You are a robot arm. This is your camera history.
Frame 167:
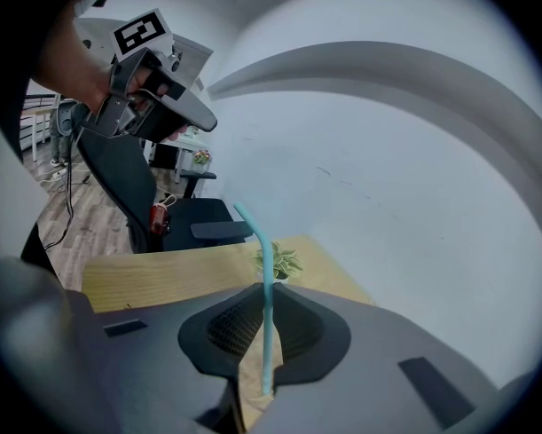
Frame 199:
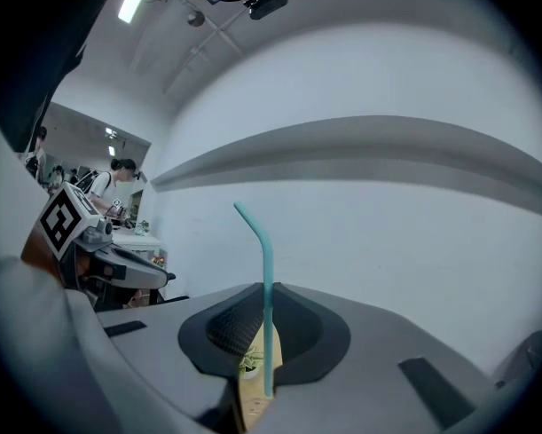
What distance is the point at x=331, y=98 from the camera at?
14.6 inches
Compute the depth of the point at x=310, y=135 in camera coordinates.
18.5 inches
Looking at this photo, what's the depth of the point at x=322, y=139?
18.8 inches
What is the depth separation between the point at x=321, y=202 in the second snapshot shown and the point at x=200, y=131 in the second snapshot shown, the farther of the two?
14.7 inches
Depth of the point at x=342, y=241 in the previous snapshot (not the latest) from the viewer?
17.1 inches
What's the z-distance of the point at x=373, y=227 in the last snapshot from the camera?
15.3 inches
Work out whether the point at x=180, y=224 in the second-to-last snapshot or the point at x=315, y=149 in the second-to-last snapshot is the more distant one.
the point at x=180, y=224 in the second-to-last snapshot
